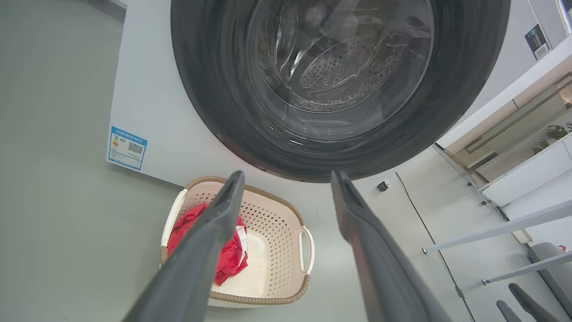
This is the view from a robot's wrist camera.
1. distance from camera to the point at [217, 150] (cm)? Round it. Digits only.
49
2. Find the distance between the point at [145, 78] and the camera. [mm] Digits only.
374
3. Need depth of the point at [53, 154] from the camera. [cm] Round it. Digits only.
45
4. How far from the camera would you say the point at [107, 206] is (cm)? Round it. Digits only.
46
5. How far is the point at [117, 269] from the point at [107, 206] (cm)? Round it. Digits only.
14
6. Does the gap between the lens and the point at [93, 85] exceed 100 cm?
Nope.
